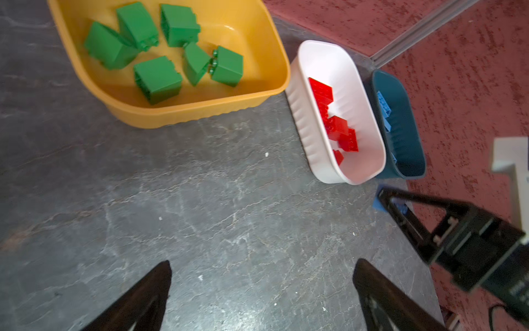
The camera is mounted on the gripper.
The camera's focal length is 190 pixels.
Q1. hey, is the yellow tub @ (237,25) to the right of the gripper right now? Reply YES or NO.
A1. NO

Q2. Measured from the yellow tub @ (237,25), is the red lego @ (337,128) up or down in the camera frame?
A2. down

Q3. Taking the red lego @ (337,128) as reference, does the yellow tub @ (237,25) lie to the right or left of it in the picture?
A3. left

